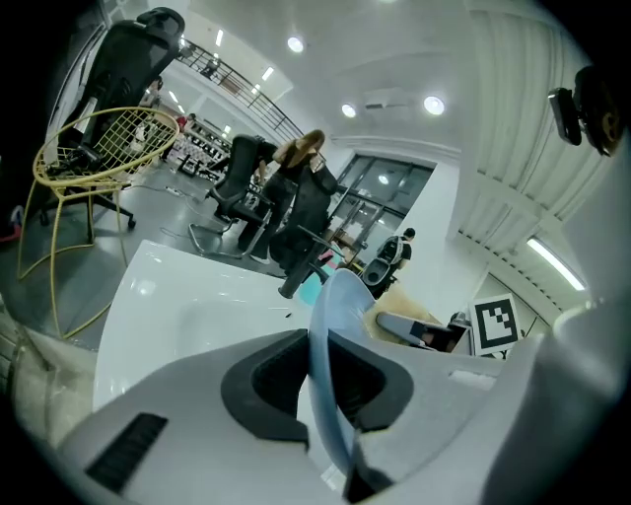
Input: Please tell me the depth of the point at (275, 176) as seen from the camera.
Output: approx. 139 cm
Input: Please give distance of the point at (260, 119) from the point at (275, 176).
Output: approx. 451 cm
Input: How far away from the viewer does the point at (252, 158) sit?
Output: approx. 91 cm
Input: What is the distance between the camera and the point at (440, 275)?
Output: approx. 284 cm
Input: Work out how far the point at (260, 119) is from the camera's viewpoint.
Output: approx. 374 cm
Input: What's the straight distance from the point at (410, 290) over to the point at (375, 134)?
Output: approx. 525 cm
